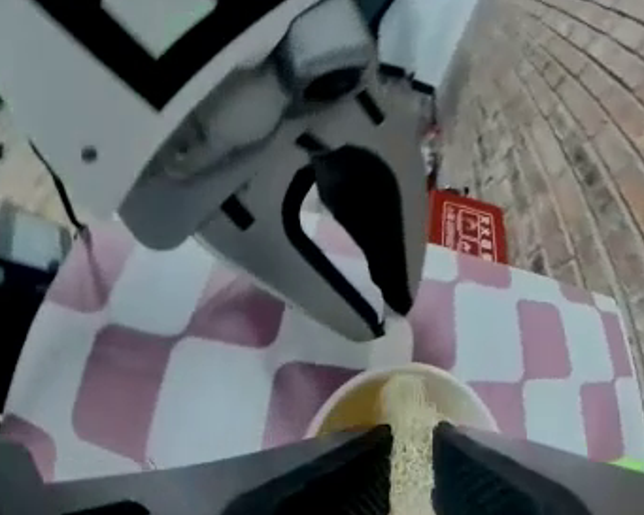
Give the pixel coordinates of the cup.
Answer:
(367, 423)

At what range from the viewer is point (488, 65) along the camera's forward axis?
1.007 m

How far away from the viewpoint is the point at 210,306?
0.717 ft

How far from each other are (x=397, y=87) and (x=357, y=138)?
2.559m

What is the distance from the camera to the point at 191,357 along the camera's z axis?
0.644ft

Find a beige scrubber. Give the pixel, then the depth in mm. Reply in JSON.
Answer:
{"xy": [410, 448], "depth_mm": 93}

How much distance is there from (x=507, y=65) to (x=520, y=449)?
123.3 centimetres

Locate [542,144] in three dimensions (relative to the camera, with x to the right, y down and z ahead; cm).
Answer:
(49.5, -28.7, 51.7)

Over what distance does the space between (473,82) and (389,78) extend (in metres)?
1.296

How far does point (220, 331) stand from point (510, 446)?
7.66 inches

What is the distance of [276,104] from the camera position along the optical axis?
85 mm

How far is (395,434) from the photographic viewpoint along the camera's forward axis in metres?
0.099

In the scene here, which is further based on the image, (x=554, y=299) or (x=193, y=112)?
(x=554, y=299)

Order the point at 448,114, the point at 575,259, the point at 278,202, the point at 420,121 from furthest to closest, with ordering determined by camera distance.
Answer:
1. the point at 420,121
2. the point at 448,114
3. the point at 575,259
4. the point at 278,202

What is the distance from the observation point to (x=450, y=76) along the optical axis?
67.11 inches

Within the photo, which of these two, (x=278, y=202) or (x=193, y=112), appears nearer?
(x=193, y=112)

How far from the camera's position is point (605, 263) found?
285mm

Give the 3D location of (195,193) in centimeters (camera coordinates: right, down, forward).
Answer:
(-4.1, -2.0, 9.3)

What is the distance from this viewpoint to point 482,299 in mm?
235
